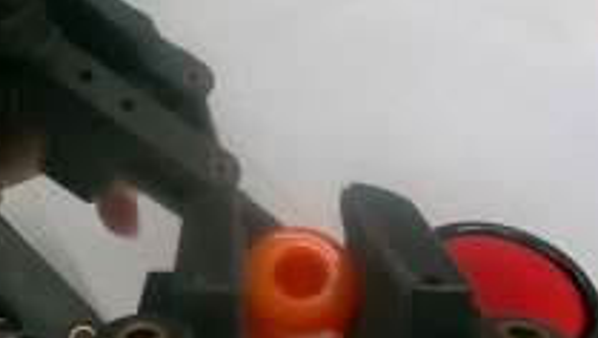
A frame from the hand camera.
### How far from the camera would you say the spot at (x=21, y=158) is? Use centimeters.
about 15.5 cm

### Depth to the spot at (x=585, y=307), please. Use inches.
about 8.2 in

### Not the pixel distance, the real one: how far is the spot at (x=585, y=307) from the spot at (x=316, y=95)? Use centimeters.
about 17.0 cm

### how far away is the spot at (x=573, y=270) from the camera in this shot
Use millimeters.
about 219 mm

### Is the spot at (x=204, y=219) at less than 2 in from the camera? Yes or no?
no

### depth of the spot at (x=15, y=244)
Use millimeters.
about 101 mm

